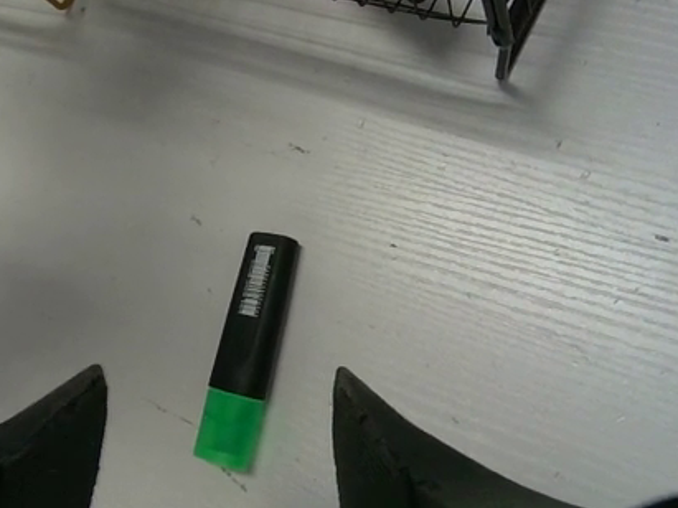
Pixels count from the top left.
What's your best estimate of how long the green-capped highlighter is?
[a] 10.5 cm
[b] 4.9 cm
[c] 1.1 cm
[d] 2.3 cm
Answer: [a] 10.5 cm
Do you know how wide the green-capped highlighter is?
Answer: 2.6 cm.
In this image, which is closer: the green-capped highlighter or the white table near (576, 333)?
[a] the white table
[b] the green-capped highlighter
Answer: [a] the white table
